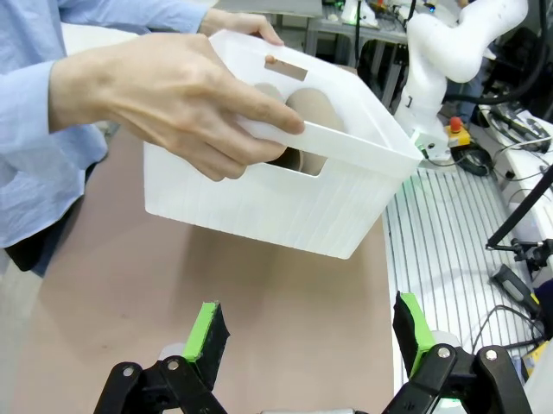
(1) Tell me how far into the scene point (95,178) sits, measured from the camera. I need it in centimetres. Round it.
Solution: From where the picture was taken, point (95,178) is about 58 centimetres away.
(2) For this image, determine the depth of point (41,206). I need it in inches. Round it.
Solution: From the viewpoint of this photo, point (41,206) is 17 inches away.
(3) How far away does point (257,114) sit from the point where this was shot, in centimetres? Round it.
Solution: The estimated depth of point (257,114) from the camera is 19 centimetres.
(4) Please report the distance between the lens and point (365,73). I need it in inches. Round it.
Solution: From the viewpoint of this photo, point (365,73) is 90 inches away.
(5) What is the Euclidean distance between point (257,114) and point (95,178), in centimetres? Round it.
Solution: Point (95,178) lies at a distance from point (257,114) of about 54 centimetres.
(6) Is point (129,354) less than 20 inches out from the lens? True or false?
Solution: True
